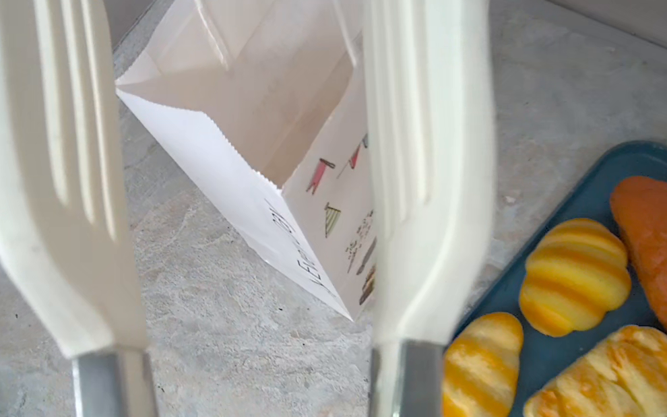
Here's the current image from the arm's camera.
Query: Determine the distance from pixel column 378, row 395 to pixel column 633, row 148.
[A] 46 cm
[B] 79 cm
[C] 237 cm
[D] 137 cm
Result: A
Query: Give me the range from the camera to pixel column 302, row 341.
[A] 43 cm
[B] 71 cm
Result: A
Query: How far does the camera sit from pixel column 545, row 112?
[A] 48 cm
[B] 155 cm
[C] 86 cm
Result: A
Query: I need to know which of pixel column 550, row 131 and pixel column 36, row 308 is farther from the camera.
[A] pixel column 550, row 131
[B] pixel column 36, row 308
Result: A
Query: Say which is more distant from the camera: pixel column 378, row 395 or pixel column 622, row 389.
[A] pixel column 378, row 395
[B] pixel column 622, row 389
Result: B
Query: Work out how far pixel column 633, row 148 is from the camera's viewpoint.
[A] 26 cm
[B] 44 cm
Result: B
